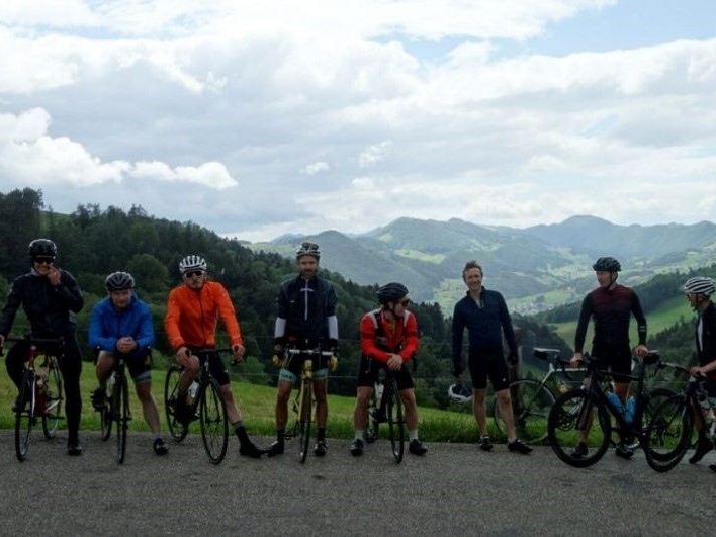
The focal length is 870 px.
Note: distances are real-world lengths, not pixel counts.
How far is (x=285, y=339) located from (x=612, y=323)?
402 centimetres

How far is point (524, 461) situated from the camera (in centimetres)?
1038

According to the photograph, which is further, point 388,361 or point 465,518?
point 388,361

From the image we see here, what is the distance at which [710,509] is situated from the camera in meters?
8.18

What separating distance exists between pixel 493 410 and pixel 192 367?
4.72 meters

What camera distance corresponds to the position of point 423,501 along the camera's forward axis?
8.28 metres

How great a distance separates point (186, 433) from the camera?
36.1ft

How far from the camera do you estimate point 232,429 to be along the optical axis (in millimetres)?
11347

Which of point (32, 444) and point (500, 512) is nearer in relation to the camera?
point (500, 512)

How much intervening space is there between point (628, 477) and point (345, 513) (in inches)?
138

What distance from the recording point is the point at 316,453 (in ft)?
33.9

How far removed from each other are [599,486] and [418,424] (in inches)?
129

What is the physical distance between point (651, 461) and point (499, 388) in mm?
2045

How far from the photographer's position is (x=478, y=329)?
36.1 ft

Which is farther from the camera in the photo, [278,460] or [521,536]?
[278,460]

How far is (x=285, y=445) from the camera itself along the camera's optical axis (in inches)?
434

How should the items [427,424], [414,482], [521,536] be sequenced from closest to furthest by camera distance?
[521,536] < [414,482] < [427,424]

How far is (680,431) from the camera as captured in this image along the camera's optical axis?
9.97m

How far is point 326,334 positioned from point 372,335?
564 mm

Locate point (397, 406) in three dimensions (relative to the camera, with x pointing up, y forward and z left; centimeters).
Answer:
(-164, 1032, -48)

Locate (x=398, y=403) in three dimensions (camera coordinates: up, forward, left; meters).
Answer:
(-1.59, 10.29, -0.49)

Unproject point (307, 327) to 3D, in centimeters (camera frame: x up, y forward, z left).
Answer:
(-69, 1028, 59)

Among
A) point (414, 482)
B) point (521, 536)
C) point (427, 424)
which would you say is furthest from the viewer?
point (427, 424)
